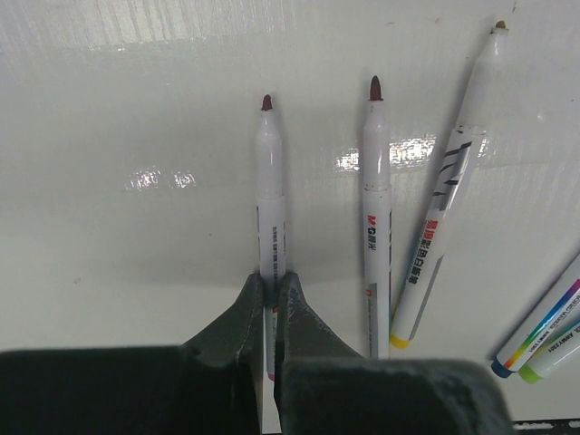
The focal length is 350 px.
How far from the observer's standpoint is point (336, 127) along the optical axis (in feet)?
0.370

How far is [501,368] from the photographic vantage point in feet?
0.555

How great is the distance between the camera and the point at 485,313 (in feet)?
0.517

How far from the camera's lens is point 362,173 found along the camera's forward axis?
0.398 feet

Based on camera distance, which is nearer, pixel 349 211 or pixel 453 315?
pixel 349 211

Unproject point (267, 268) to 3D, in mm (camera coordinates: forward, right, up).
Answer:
(133, -10, -18)

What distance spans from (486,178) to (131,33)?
0.122 meters

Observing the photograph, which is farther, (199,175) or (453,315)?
(453,315)

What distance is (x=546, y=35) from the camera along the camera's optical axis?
99 millimetres

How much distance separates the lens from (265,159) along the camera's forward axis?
115mm

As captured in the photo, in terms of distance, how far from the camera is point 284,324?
91 mm

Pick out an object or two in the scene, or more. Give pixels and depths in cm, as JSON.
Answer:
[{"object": "white pen", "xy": [270, 190], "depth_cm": 11.9}]

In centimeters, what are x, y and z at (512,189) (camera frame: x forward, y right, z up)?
(12.4, 7.8, 1.1)

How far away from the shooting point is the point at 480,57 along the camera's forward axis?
0.101 m

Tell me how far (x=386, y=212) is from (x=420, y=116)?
1.30 inches

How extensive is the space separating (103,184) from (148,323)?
0.071 metres

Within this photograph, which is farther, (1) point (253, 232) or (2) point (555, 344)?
(2) point (555, 344)
